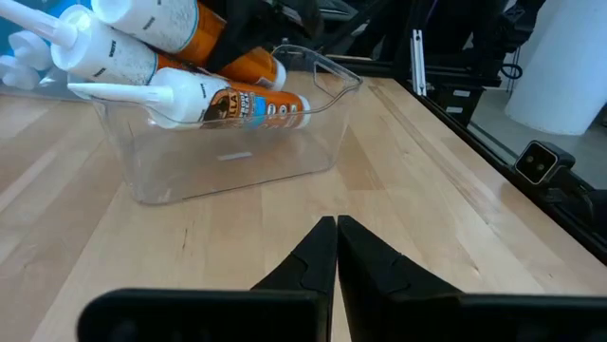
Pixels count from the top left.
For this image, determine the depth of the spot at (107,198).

11.6 inches.

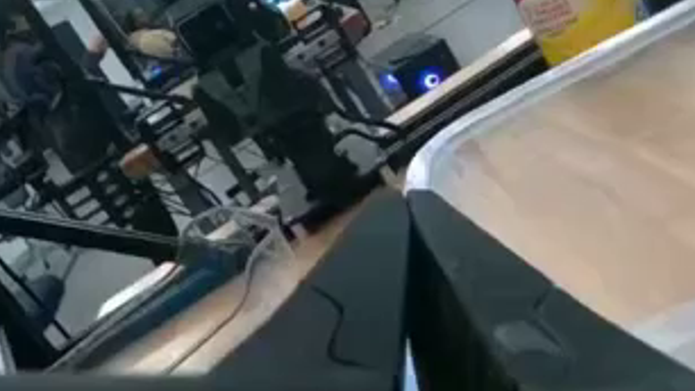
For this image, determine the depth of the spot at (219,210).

30.4 inches.

